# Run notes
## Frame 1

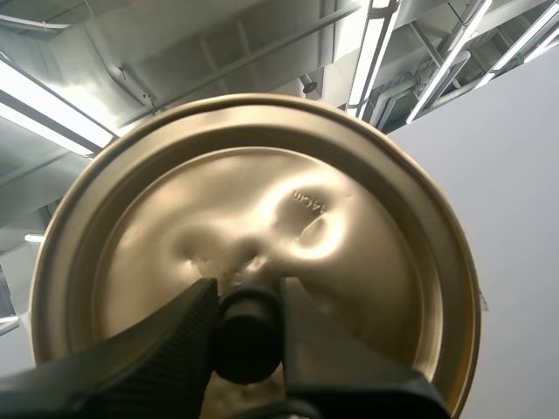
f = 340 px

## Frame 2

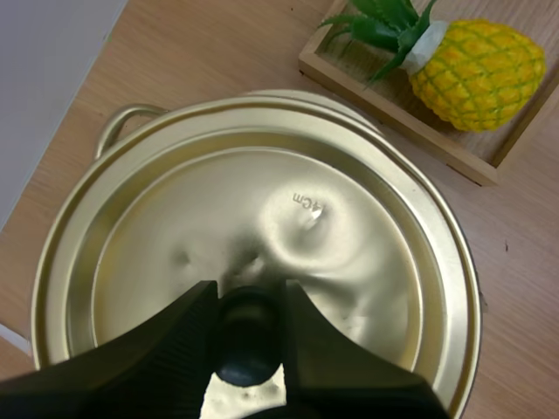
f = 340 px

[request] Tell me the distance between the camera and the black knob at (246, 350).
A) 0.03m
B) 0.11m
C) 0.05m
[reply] B) 0.11m
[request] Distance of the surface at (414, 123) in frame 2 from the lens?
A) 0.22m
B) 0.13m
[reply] A) 0.22m
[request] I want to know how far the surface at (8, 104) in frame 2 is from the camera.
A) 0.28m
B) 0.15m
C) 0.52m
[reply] A) 0.28m
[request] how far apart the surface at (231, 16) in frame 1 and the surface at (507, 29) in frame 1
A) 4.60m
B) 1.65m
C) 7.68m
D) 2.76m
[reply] D) 2.76m
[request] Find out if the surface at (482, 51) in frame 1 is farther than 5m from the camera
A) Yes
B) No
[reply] B) No
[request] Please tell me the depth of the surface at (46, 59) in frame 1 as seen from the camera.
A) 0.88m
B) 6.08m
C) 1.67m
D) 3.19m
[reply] C) 1.67m
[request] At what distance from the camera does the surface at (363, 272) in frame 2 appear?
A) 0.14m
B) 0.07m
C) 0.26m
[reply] A) 0.14m
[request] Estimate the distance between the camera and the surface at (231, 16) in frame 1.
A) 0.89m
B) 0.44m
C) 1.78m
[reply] C) 1.78m
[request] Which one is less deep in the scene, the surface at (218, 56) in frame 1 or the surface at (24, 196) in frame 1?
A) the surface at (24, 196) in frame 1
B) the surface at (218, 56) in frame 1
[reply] B) the surface at (218, 56) in frame 1
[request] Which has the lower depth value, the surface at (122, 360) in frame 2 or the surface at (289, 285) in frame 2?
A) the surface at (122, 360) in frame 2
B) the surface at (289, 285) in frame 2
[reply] A) the surface at (122, 360) in frame 2
